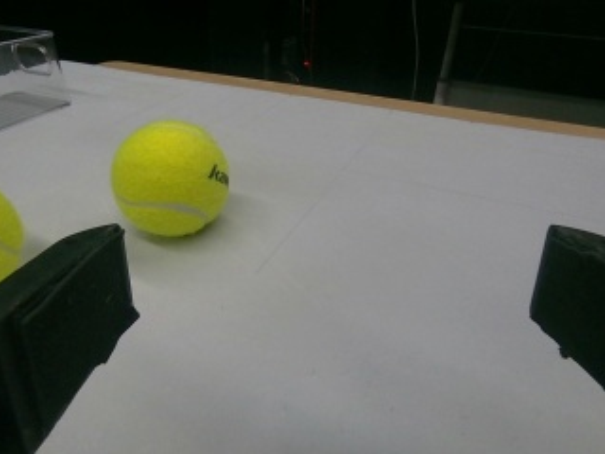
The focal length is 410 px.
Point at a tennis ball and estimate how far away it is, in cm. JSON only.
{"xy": [171, 173], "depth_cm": 20.8}
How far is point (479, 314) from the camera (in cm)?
19.7
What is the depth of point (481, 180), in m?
0.305
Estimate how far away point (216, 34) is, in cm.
137.8
